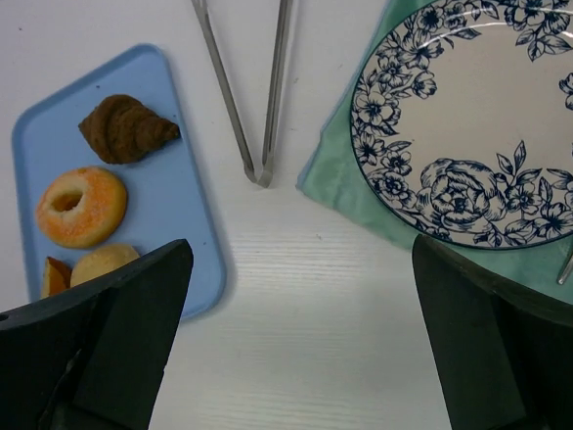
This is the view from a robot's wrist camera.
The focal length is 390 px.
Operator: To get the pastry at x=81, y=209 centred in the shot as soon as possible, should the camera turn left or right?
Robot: Left.
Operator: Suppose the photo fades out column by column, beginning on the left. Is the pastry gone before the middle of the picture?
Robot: Yes.
